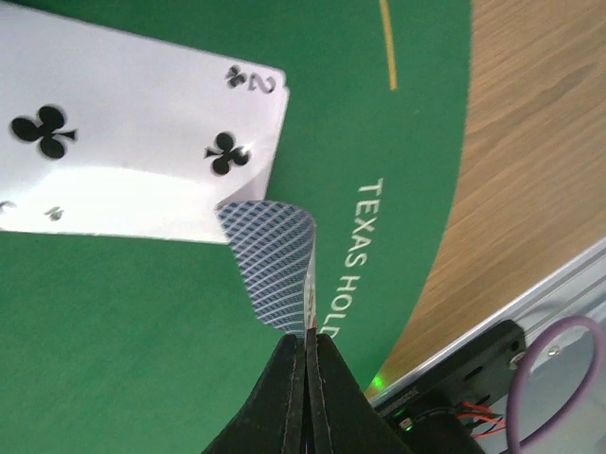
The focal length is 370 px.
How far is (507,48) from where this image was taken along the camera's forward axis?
15.5 centimetres

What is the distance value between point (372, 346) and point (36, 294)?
6.26 inches

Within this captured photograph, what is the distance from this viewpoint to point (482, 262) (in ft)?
0.695

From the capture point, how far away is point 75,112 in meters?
0.106

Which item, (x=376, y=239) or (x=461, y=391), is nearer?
(x=376, y=239)

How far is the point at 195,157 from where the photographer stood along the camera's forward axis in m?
0.125

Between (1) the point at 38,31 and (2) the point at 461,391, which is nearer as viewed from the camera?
(1) the point at 38,31

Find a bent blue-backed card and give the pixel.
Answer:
(279, 269)

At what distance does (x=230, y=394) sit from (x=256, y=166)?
0.117m

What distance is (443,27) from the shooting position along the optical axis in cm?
13.9

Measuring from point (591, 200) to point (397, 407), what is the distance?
176 mm

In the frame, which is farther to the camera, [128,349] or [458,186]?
[458,186]

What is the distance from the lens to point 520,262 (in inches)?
8.88

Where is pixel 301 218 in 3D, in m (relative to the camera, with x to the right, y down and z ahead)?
(-0.001, -0.003, 0.119)

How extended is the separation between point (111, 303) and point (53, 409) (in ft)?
0.181

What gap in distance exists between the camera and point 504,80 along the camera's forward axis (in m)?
0.162

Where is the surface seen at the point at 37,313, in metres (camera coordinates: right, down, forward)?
(-0.095, 0.030, 0.130)

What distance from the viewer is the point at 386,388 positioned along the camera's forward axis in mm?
235
